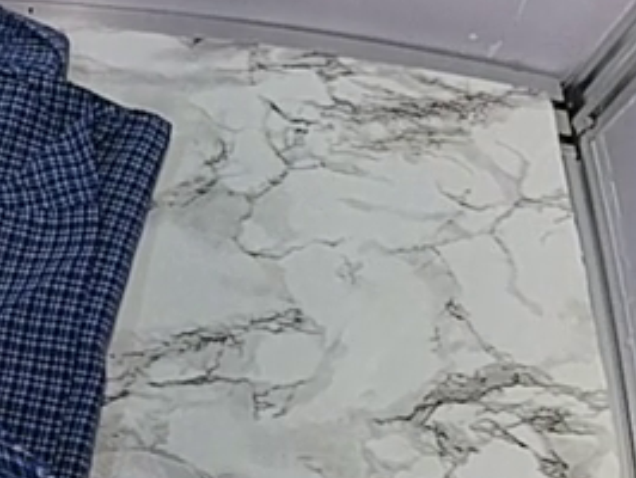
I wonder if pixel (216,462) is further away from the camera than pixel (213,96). no
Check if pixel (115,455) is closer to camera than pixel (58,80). yes
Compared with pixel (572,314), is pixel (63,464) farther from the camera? no
